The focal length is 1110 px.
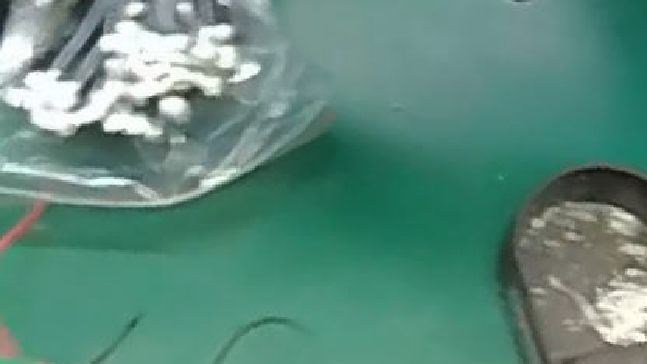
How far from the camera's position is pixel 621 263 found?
1.510 ft

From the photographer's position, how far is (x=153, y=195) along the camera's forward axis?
43.6cm

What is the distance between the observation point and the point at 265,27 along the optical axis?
1.422ft

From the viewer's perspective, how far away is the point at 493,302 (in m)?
0.458

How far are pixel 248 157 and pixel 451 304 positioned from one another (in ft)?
0.345

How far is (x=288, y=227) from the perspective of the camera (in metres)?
0.482

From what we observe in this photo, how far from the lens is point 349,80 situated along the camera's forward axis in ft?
1.688

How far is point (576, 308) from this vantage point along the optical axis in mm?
448

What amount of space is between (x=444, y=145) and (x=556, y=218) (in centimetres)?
6.6

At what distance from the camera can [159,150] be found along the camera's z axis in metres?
0.447

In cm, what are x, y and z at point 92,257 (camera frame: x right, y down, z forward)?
(-9.6, 3.1, 45.8)

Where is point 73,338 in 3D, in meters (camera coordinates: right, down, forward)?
(-0.099, 0.062, 0.437)

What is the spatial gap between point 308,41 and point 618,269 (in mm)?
173

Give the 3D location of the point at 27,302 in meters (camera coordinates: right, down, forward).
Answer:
(-0.118, 0.048, 0.439)

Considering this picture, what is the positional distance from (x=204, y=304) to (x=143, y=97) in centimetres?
8.9

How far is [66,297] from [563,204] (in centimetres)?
21.0

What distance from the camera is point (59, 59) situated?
1.430ft
